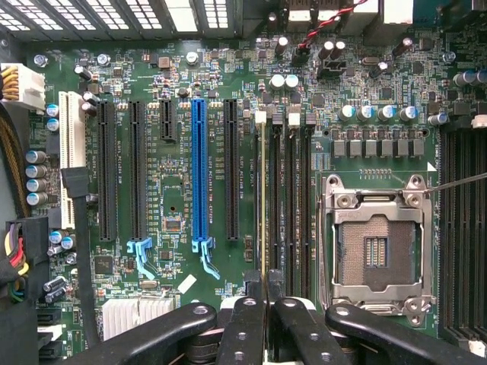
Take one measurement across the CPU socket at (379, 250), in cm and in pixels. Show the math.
Actual size ≈ 7.5 cm
Endpoints: (320, 250), (431, 250)
Size in pixels = 431 - 320 = 111 px
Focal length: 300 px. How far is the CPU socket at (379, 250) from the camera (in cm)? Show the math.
Depth = focal length × actual size / size in pixels = 300 × 7.5 / 111 = 20.3 cm
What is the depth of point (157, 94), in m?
0.20
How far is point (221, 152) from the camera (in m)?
0.20
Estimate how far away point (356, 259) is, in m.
0.20
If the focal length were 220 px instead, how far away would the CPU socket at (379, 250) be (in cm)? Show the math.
Depth = focal length × actual size / size in pixels = 220 × 7.5 / 111 = 14.9 cm
